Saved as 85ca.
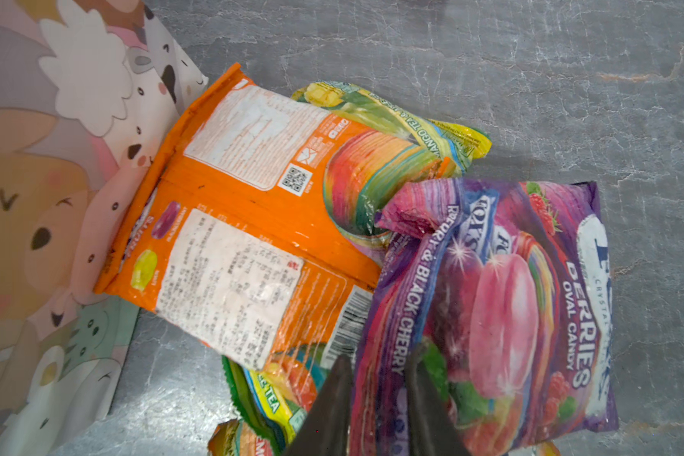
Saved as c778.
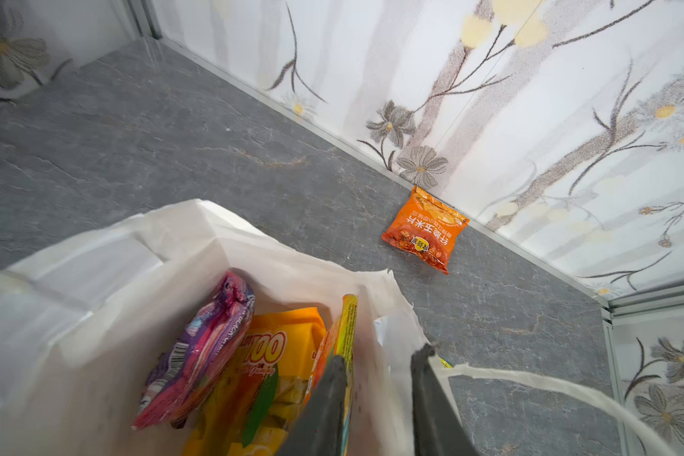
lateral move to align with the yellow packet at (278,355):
Left: 9.9 cm.
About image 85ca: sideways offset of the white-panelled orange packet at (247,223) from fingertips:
Left: 5.6 cm.
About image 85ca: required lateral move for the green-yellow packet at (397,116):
Right.
